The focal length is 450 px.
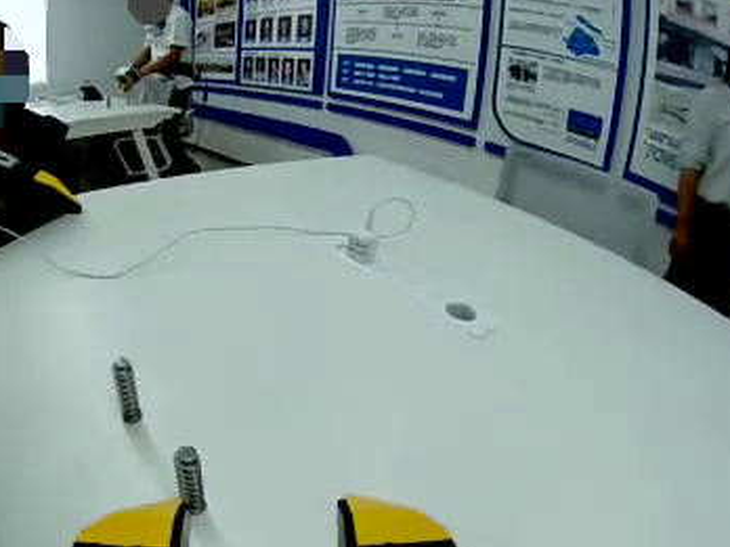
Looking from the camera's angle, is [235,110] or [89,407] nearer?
[89,407]

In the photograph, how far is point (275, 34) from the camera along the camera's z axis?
3.107 metres

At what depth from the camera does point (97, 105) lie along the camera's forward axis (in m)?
2.340

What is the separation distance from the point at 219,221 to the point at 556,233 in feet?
2.348

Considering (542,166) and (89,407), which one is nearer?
(89,407)

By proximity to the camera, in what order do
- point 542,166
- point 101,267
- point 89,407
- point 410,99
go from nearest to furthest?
point 89,407, point 101,267, point 542,166, point 410,99

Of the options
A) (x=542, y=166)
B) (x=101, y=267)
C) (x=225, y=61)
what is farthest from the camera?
(x=225, y=61)

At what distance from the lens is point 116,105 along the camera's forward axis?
7.360ft

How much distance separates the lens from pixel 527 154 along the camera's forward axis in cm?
103.9

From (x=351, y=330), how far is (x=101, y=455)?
0.916 feet

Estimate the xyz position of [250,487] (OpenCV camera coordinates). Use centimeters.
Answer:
(-7.3, 14.6, 27.0)

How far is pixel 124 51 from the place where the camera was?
146.86 inches

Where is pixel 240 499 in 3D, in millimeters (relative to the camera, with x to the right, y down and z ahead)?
(-77, 151, 258)

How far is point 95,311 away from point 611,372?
23.80 inches

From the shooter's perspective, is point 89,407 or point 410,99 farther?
point 410,99

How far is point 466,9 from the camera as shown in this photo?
2.050m

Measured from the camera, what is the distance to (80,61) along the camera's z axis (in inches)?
135.21

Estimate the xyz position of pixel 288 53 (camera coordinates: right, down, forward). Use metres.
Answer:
(-0.512, -1.703, 3.082)

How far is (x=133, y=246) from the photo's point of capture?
0.568 metres

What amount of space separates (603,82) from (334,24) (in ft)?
5.962

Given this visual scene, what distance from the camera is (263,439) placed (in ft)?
1.024

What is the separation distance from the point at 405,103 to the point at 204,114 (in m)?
2.566

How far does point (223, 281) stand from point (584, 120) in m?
1.966
